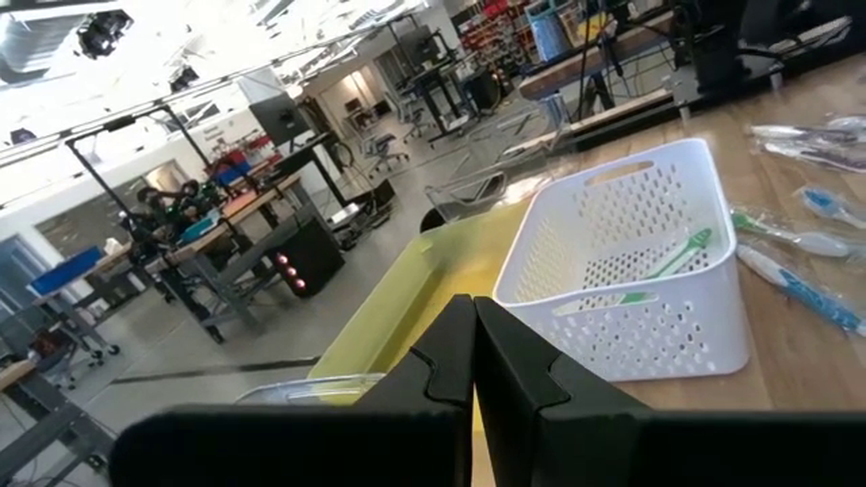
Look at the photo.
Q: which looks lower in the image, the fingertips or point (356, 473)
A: Point (356, 473).
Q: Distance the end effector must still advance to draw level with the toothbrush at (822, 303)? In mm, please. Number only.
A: 132
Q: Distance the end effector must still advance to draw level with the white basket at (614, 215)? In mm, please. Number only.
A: 304
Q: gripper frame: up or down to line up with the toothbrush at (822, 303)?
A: down
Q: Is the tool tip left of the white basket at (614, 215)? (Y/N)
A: Y.
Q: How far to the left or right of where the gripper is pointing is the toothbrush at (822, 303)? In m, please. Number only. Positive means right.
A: 0.216
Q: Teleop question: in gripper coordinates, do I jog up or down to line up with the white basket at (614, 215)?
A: down
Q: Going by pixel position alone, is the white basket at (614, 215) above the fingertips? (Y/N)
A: Y.
